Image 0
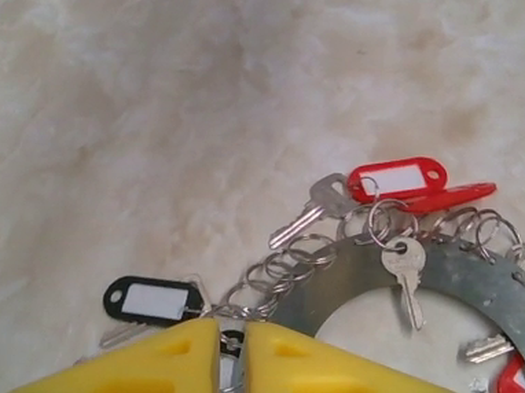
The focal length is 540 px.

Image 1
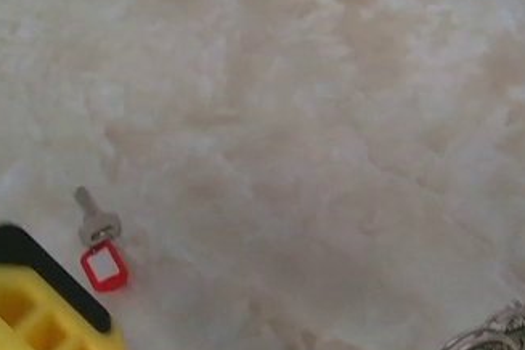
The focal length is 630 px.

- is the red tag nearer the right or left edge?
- left
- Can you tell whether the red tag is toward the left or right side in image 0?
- right
